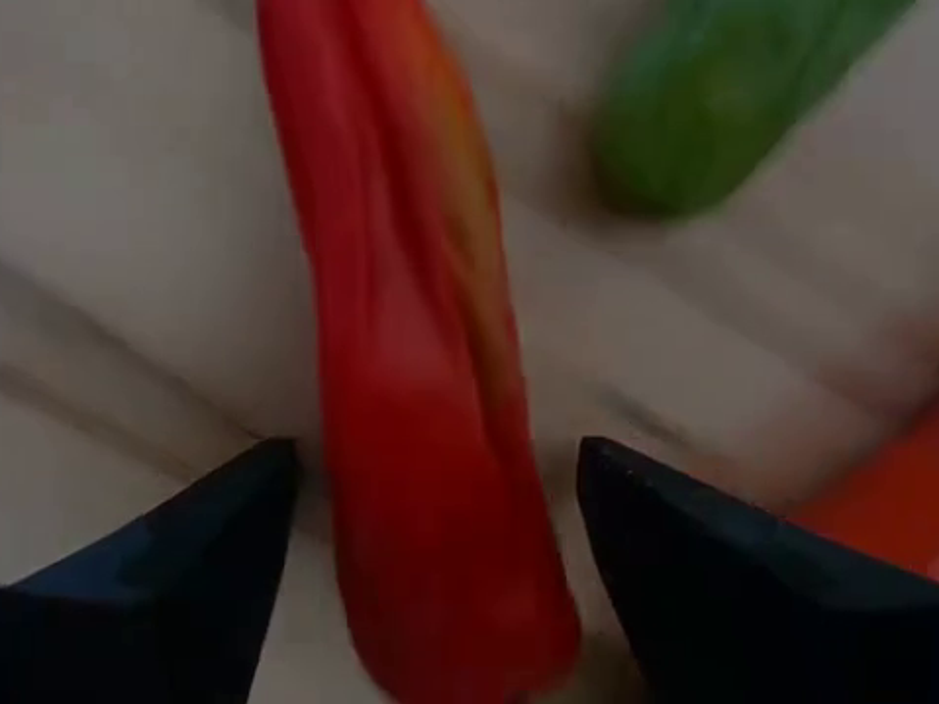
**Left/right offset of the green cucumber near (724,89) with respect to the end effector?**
Right: 3.8 centimeters

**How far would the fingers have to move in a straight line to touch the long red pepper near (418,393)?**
3.3 centimeters

